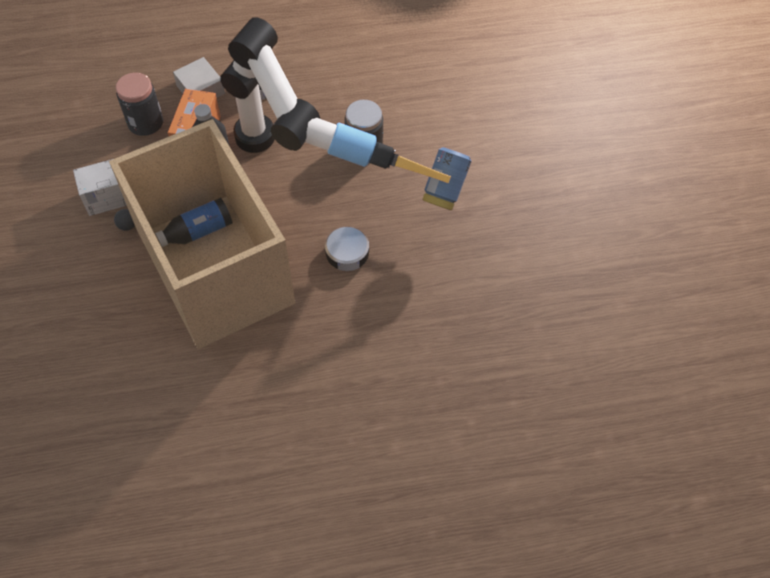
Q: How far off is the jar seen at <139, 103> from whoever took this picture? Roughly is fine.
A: The camera is 1.8m from the jar seen at <139, 103>.
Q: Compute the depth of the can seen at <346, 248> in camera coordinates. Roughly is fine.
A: It's 1.7m away.
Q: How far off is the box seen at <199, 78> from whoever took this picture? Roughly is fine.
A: 1.9m.
